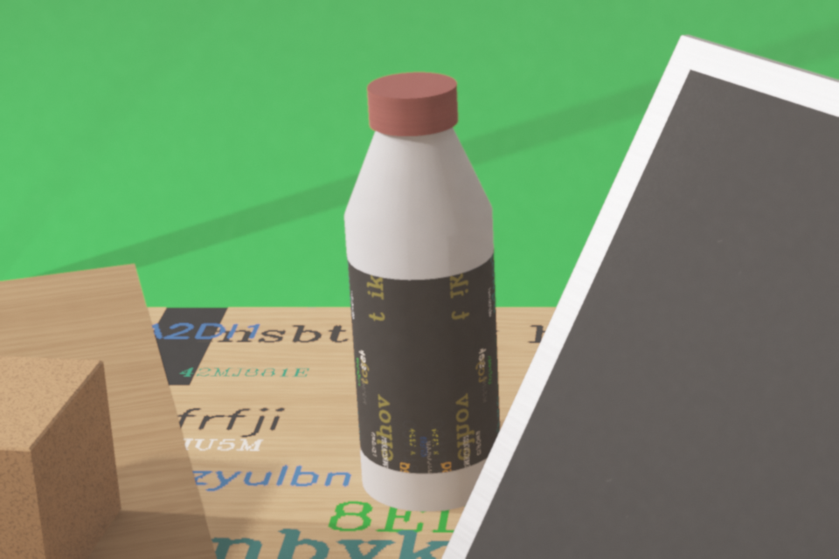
> 20 millimetres wide hole, the bottle pass or not
no
> Measure the bottle for me, longest side. In millimeters, please. No need to be exact.
153 millimetres
> How far away does the bottle sit from the point where this was shot (millimeters)? No need to be exact.
645 millimetres
